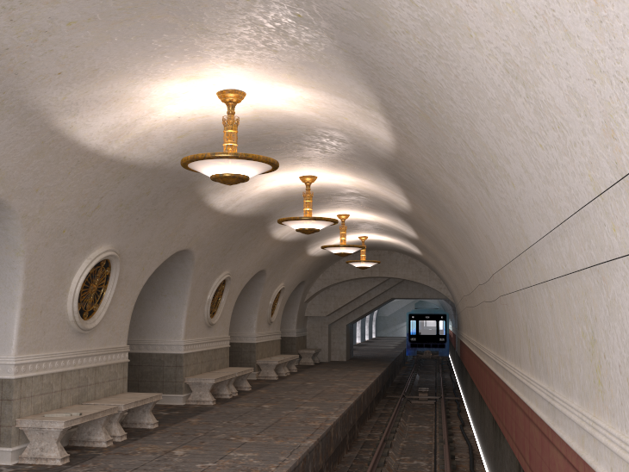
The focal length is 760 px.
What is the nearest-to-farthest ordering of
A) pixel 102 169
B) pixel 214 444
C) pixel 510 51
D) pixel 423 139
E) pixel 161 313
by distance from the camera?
pixel 510 51
pixel 423 139
pixel 102 169
pixel 214 444
pixel 161 313

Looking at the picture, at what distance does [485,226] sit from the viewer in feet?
23.0

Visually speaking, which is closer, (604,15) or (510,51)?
(604,15)

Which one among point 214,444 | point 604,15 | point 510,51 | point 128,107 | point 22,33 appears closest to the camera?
point 604,15

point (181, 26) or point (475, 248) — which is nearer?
point (181, 26)

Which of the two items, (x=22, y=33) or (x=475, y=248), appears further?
(x=475, y=248)

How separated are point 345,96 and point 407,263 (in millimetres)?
19791

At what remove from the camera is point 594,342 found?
371cm

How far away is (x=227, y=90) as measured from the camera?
25.5 feet

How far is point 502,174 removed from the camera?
4.79 metres

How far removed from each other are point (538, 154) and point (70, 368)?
7.96 meters

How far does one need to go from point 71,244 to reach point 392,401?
55.5ft

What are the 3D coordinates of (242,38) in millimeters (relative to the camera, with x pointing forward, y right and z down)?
(6235, -585, -1605)

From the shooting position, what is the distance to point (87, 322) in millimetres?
10339

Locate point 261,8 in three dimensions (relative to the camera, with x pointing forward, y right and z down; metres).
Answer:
(5.43, -0.38, -1.61)

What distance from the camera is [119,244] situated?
34.9ft

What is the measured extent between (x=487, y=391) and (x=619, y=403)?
9.32 meters

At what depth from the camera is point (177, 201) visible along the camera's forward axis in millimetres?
11260

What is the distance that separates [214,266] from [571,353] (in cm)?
1140

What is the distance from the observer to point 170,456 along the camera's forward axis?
361 inches

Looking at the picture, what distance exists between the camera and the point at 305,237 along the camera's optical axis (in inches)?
766

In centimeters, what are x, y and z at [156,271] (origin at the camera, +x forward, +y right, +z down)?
(1431, -298, 67)

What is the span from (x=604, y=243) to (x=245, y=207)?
10.9 meters
